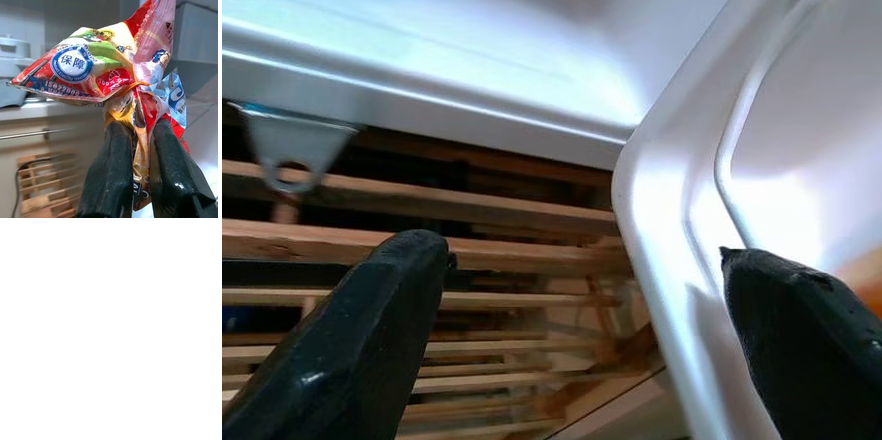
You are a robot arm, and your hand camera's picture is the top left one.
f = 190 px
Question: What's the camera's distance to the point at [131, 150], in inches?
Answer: The point at [131, 150] sits about 2.7 inches away.

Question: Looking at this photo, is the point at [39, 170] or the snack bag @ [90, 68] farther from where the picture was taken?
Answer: I think the point at [39, 170].

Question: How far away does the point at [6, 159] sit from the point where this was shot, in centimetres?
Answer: Approximately 58.0 centimetres.

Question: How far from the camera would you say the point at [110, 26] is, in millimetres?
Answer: About 119 millimetres from the camera.

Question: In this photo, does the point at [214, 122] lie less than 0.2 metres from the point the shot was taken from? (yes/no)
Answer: No.

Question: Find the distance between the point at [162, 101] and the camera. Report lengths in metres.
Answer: Depth: 0.098 metres.

